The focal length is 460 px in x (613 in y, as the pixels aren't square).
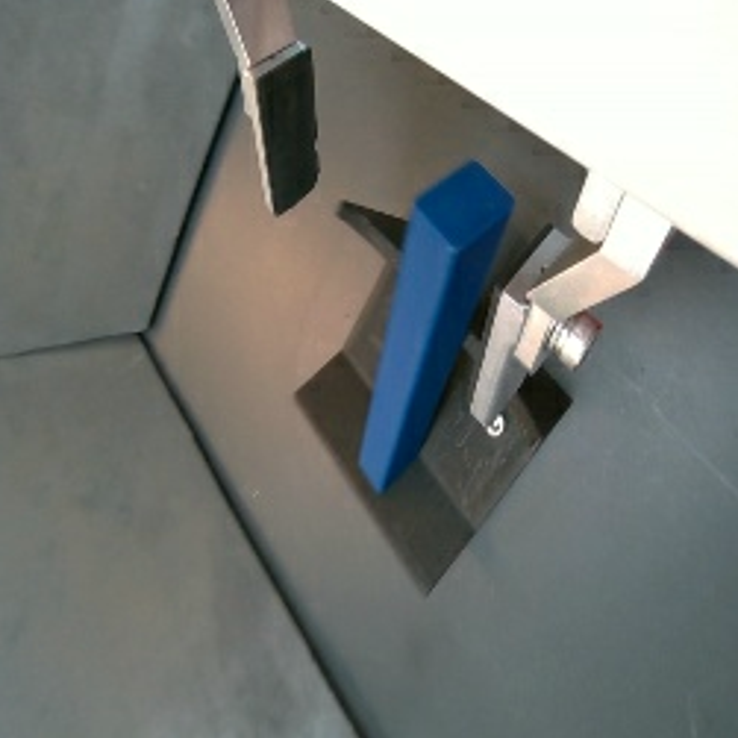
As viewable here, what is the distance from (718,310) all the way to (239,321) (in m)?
0.304

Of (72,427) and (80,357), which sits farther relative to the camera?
(80,357)

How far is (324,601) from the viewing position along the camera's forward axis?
1.110 ft

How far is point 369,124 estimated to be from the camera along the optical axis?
290mm

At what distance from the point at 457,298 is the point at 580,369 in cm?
10.6

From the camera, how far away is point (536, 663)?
26.0 cm

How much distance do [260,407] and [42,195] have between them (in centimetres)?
22.1

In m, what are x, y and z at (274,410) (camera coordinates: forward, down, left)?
(0.350, 0.024, 0.072)

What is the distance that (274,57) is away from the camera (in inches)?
5.42

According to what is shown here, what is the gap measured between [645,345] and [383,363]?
128 mm

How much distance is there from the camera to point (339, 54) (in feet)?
0.978

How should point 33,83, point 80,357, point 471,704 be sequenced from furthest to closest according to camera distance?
point 80,357
point 33,83
point 471,704

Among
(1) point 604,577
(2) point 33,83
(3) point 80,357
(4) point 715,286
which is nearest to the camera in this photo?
(4) point 715,286

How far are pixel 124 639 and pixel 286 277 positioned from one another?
237 millimetres

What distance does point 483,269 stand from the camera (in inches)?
6.68

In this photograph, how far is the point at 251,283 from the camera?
0.354 m

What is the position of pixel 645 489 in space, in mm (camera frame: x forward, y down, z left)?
(226, 44, -136)

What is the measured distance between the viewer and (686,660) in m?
0.222

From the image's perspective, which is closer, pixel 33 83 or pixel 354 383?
pixel 354 383

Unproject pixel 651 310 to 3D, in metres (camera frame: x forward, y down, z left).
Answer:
(0.219, -0.021, -0.134)

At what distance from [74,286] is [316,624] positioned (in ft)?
0.990

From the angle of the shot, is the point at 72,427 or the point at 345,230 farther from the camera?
the point at 72,427

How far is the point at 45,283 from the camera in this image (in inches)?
15.53
